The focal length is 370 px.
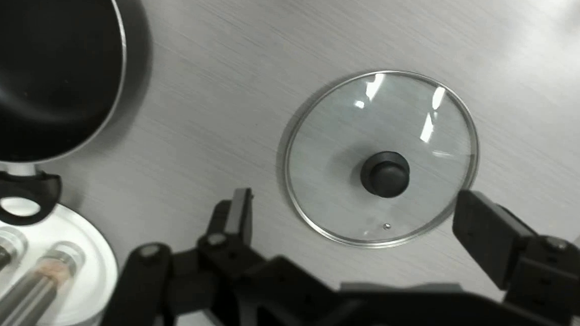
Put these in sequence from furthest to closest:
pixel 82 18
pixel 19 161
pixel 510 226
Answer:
pixel 82 18 → pixel 19 161 → pixel 510 226

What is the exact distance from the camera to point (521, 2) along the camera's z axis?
1.394ft

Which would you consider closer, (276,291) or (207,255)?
(276,291)

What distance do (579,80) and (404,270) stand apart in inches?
13.08

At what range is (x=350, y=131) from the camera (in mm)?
478

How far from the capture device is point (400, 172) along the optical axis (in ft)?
1.459

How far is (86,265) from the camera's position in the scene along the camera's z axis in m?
0.530

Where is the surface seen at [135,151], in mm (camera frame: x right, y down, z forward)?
(-203, -15, 484)

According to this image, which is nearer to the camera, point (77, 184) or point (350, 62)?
point (350, 62)

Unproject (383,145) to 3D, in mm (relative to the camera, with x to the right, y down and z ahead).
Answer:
(122, -23, 486)

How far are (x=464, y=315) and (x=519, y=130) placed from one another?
1.545 feet

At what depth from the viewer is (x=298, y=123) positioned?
470 mm

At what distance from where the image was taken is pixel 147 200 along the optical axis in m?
0.511

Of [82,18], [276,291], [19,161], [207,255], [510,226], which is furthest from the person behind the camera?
[82,18]

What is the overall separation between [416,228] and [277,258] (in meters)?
0.475

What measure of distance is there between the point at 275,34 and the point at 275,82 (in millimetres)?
56

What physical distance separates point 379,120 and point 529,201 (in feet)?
0.801

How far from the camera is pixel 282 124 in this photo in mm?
473

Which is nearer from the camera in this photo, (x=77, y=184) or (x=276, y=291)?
(x=276, y=291)

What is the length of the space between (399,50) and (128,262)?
0.414m

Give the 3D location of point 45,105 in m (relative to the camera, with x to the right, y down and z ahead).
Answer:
(-0.303, -0.071, 0.456)

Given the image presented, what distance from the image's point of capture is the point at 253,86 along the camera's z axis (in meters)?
0.455

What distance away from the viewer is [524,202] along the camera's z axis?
518 mm
